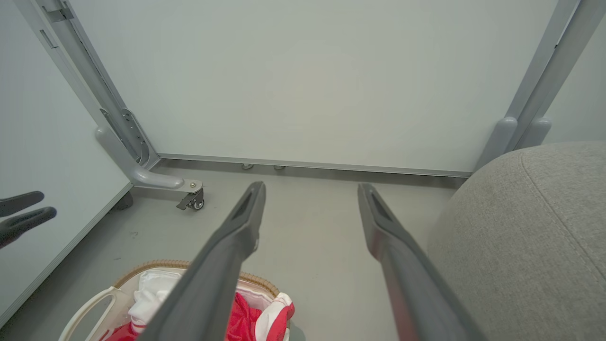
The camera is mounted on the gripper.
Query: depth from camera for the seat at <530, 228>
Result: Maybe 20.2 centimetres.
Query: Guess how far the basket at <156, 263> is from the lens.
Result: I'd say 37.6 centimetres.
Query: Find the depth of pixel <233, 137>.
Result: 64.3 centimetres, roughly.
